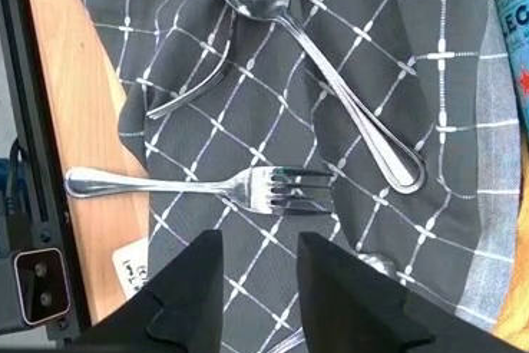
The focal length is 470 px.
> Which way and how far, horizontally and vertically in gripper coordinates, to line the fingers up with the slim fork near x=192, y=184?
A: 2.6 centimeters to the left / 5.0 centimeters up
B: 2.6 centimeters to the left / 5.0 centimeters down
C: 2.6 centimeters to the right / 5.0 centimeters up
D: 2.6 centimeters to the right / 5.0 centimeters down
B
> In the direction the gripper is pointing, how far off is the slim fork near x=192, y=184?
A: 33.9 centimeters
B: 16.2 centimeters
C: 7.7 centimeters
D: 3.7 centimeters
B
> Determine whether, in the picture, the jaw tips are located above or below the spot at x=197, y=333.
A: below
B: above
B
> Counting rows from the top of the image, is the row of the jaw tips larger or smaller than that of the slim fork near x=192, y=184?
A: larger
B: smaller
A
